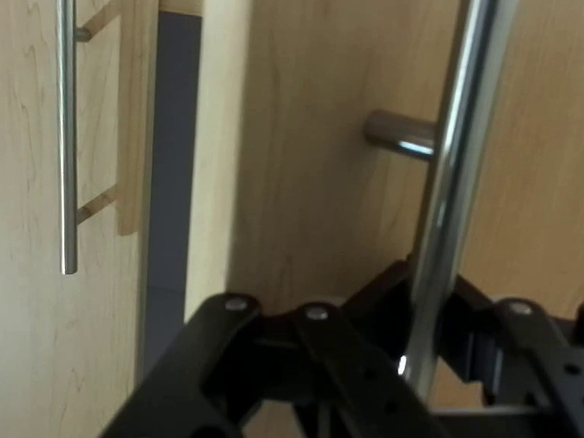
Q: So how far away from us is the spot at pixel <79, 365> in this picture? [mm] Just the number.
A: 488
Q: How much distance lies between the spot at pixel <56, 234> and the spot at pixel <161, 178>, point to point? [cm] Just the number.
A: 9.5
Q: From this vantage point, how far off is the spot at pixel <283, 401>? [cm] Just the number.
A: 12.3
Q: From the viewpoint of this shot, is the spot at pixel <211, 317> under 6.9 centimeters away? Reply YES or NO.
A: NO
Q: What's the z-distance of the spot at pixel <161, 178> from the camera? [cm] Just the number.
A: 43.6
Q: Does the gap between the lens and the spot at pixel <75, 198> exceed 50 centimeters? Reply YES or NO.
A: NO
